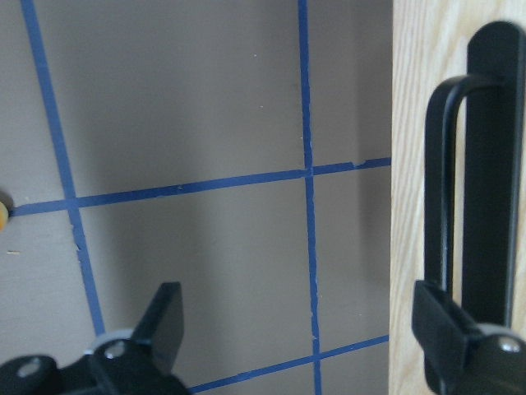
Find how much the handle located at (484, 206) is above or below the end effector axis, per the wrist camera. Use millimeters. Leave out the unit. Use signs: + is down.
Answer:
-25
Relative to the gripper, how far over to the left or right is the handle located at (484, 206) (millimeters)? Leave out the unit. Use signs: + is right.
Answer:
99
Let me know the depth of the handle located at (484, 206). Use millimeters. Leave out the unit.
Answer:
199
